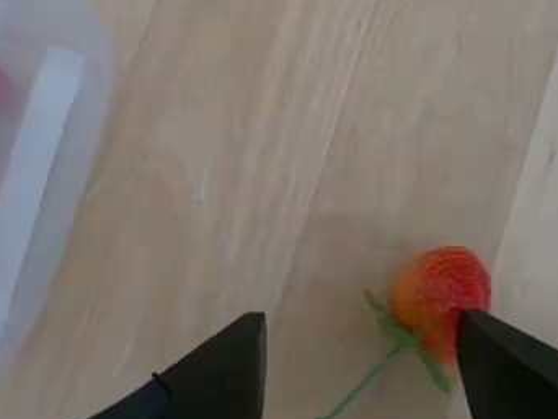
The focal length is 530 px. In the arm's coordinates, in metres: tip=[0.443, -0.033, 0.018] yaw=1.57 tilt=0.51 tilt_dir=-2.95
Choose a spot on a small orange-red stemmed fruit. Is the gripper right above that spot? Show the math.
Small orange-red stemmed fruit: at (438, 292)
Going straight down, the gripper lands at: (362, 329)
Gap right in the picture ≈ 0.018 m
Gap up in the picture ≈ 0.009 m
Picture right, in the arm's axes = (cos(yaw), sin(yaw)) = (cos(1.57), sin(1.57)) = (0.001, 1.000)
Picture up, in the arm's axes = (-sin(yaw), cos(yaw)) = (-1.000, 0.001)
Move = gap right × picture right + gap up × picture up = 0.018 × (0.001, 1.000) + 0.009 × (-1.000, 0.001) = (-0.009, 0.018) m
Goal = tip + move = (0.443, -0.033) + (-0.009, 0.018) = (0.434, -0.015) m
Length of the move = √((-0.009)² + 0.018²) = 0.02012 m
Lined up (within 0.02 m)? 0.02012 ≥ 0.02, so no
